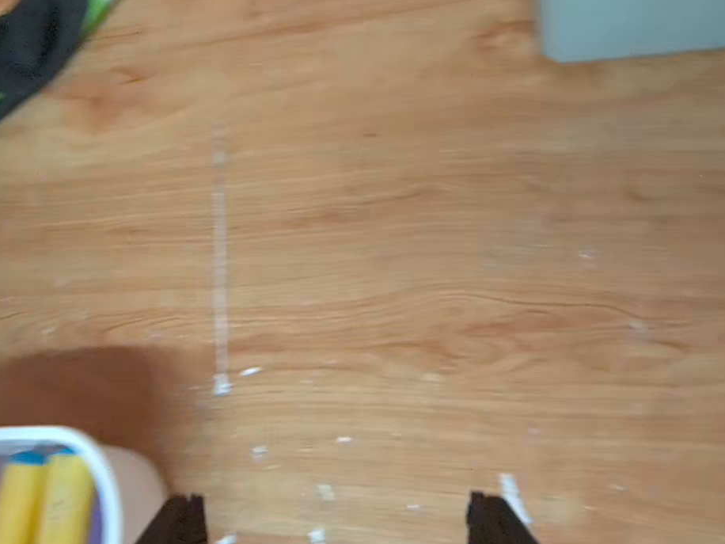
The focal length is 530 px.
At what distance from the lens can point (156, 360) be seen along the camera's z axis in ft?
1.118

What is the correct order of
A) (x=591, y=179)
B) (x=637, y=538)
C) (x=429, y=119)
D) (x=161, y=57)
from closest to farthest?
(x=637, y=538) < (x=591, y=179) < (x=429, y=119) < (x=161, y=57)

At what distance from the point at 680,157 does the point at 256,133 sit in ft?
0.865

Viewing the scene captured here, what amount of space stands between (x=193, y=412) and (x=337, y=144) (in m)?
0.182

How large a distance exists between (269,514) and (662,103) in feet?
1.015

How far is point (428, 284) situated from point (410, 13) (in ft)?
0.606

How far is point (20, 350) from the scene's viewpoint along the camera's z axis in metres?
0.370

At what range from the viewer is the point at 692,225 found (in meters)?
0.285

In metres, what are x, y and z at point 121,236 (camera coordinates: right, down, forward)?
(-0.173, -0.025, 0.375)

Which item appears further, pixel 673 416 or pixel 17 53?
pixel 17 53

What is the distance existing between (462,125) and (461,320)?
0.116 meters

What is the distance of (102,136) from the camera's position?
406 millimetres

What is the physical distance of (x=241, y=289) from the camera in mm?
340

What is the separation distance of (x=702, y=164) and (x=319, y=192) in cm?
22.0

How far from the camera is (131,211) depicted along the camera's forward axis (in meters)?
0.379

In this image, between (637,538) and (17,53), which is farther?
(17,53)

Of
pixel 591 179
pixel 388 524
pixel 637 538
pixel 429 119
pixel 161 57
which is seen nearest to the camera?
pixel 637 538

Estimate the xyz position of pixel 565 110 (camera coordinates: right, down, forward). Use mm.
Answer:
(122, -92, 318)

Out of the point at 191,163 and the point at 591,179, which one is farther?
the point at 191,163

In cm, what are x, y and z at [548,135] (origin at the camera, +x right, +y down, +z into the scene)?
(11.1, -7.8, 31.7)

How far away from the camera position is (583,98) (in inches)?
12.49

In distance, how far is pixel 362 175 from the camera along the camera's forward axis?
34.0 centimetres

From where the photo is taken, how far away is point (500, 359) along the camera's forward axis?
291 mm
